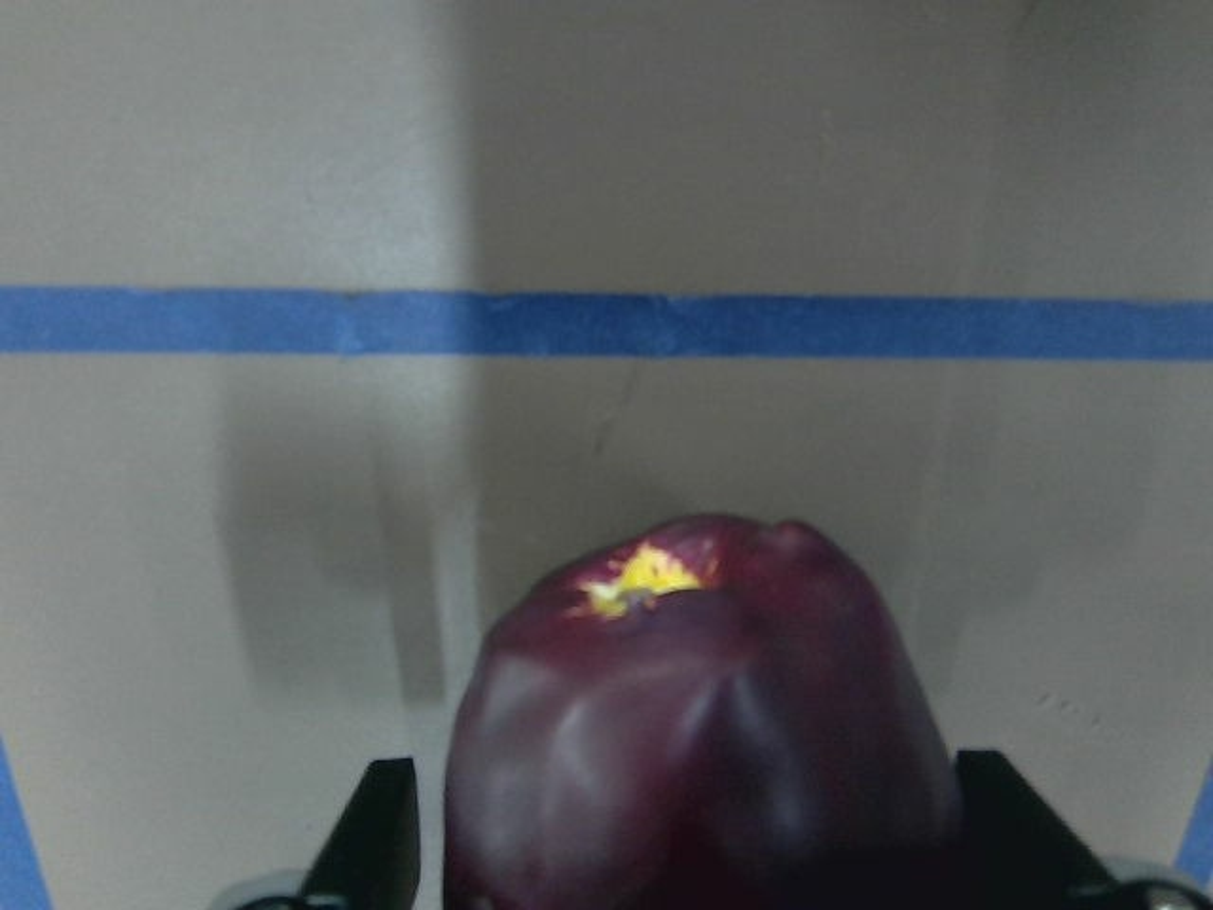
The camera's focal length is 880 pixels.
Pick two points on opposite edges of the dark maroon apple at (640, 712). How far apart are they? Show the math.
Physical size ~ 7.4 cm
Edges: (459, 712), (929, 712)
Size in pixels = 929 - 459 = 470 px
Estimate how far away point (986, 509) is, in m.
0.15
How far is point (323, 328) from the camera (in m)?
0.13
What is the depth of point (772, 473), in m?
0.14
